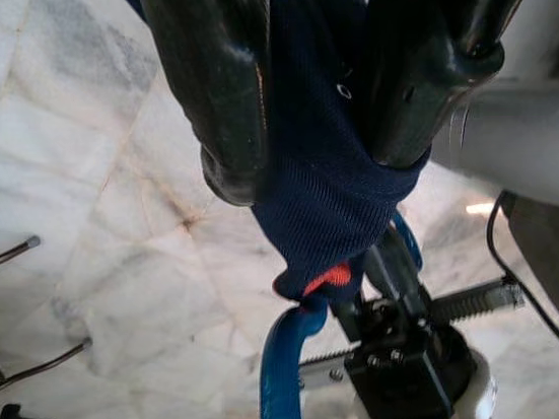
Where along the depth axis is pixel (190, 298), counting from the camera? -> Approximately 46.2 inches
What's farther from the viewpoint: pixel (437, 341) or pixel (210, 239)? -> Pixel (210, 239)
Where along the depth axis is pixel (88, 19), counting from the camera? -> Approximately 30.3 inches
